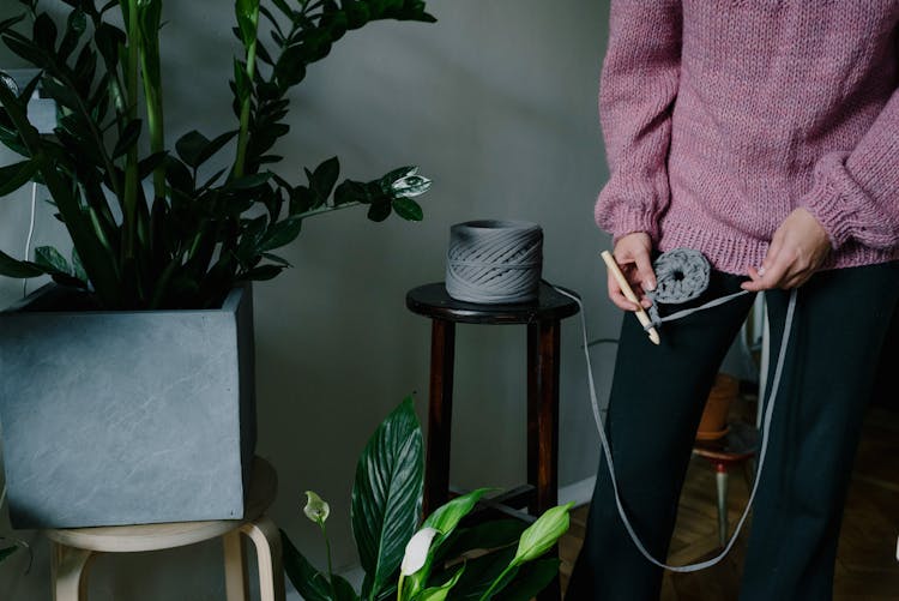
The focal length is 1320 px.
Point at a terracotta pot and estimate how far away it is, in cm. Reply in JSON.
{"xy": [718, 408], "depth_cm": 317.8}
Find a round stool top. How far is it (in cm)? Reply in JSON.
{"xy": [174, 529], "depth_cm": 191.8}
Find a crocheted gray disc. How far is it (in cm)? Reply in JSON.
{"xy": [680, 276], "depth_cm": 205.7}
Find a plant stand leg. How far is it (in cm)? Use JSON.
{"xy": [542, 424], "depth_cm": 240.5}
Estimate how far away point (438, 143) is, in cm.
275.9
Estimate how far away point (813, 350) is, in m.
2.065
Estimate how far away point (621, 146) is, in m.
2.134
